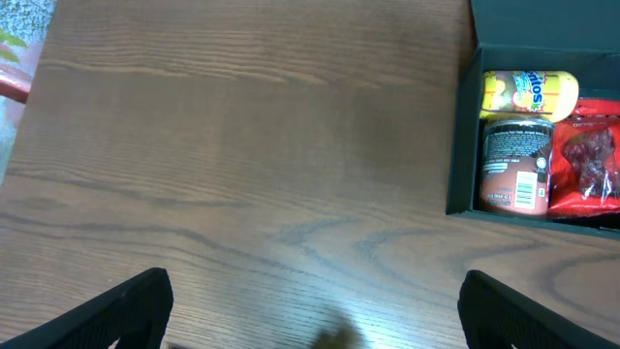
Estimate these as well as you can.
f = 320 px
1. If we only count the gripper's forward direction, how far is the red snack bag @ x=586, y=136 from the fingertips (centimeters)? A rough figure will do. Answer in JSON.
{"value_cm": 25}
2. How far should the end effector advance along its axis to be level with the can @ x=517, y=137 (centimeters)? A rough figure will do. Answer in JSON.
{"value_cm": 24}
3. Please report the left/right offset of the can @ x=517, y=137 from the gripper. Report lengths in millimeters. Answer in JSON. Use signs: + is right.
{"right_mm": 213}
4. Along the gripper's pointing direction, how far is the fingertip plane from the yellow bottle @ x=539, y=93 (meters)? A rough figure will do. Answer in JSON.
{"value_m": 0.27}
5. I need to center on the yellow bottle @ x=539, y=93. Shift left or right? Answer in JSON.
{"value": "right"}
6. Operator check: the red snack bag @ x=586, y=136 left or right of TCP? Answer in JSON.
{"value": "right"}
